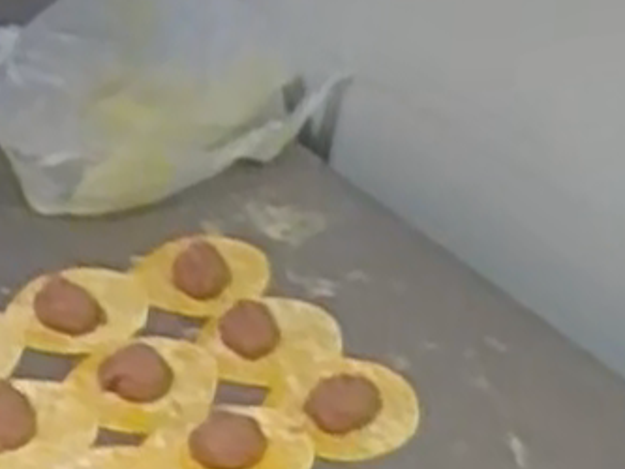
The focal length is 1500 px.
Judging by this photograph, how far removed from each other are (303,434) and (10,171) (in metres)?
0.32

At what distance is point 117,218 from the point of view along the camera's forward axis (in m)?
0.97

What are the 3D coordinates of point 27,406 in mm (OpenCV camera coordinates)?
(-153, 92, 796)

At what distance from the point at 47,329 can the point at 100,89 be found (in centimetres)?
22.2

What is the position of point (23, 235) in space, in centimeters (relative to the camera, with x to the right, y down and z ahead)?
(-19.6, 0.0, 101.2)

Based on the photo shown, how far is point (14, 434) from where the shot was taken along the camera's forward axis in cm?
77.6

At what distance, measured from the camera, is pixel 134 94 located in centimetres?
102.0

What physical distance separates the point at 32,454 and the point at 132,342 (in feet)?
0.34

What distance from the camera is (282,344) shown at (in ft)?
2.77

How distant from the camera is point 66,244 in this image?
997mm

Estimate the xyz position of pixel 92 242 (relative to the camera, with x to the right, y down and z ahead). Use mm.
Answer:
(-145, 5, 985)

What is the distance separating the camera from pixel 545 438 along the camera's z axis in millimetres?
788

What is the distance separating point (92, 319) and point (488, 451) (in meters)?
0.25

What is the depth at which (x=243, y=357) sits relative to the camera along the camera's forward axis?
32.94 inches

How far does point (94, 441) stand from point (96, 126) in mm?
334

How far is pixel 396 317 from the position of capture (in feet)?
2.87

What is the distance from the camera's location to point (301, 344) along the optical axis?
850mm
